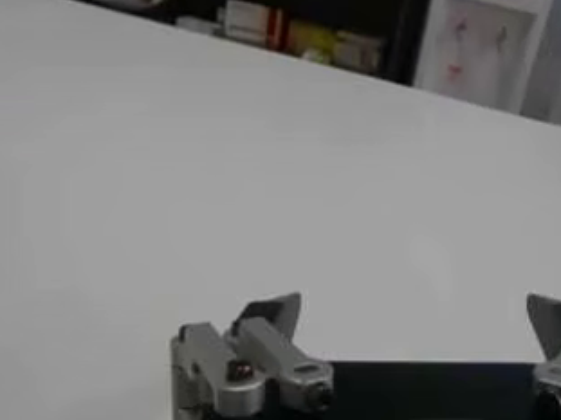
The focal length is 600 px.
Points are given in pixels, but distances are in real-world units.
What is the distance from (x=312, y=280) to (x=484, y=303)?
9.8 cm

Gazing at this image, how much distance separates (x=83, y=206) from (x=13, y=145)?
3.69 inches

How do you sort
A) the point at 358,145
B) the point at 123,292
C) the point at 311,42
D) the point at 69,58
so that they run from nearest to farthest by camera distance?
1. the point at 123,292
2. the point at 358,145
3. the point at 69,58
4. the point at 311,42

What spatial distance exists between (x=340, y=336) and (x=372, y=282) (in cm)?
5.0

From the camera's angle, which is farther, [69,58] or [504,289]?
[69,58]

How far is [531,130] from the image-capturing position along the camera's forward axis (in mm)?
586

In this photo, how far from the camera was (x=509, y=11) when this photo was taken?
4.551 feet

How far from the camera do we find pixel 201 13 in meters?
2.057

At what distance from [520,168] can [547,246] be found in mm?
127

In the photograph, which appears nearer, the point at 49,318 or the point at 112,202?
the point at 49,318

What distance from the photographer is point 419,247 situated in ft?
1.222

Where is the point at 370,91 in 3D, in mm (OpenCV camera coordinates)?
(96, -126, 620)

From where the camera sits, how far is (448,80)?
1.531 m

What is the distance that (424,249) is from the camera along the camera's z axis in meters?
0.371

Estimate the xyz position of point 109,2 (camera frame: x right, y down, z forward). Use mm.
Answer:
(-512, -633, 1894)

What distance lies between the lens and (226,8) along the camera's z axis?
75.79 inches

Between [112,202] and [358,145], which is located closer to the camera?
[112,202]

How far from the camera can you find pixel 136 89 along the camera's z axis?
0.544m

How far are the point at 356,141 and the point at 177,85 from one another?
17.6cm

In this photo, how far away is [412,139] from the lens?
0.521 meters

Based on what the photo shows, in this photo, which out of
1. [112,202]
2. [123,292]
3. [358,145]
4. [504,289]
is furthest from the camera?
[358,145]

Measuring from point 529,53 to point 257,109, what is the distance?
1.128m

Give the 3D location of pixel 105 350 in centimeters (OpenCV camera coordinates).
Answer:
(-7.3, 6.0, 27.8)
